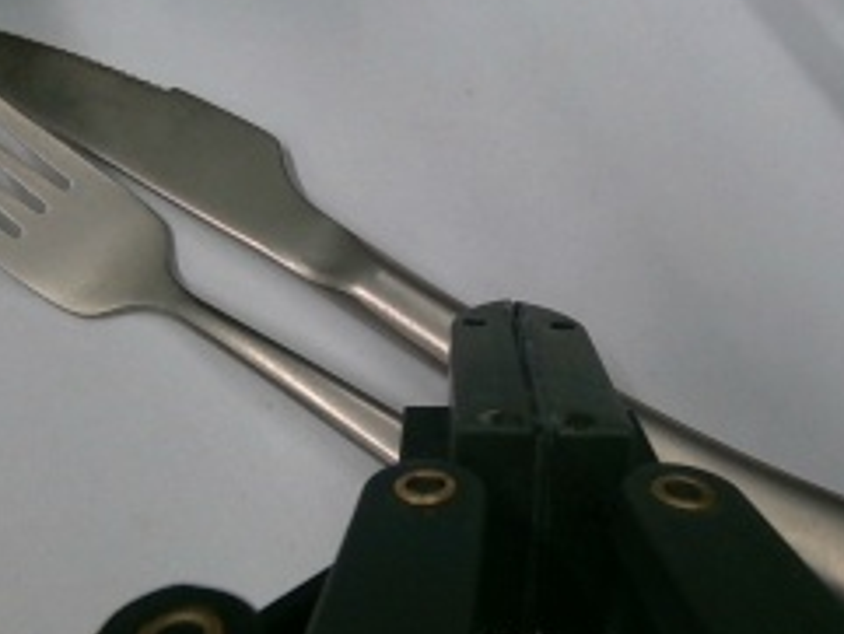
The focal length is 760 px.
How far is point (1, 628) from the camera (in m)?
0.106
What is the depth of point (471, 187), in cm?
13.4
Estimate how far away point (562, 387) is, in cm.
8.1
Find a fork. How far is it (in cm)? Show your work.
Location: (61, 225)
Endpoints: (60, 307), (140, 201)
Apparent span = sqrt((140 - 60)^2 + (307 - 201)^2) = 133 px
Real span ≈ 2.2 cm
Depth = focal length * real span / apparent span = 760 * 2.2 / 133 = 12.6 cm
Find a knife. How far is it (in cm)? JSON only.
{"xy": [173, 141], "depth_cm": 13.8}
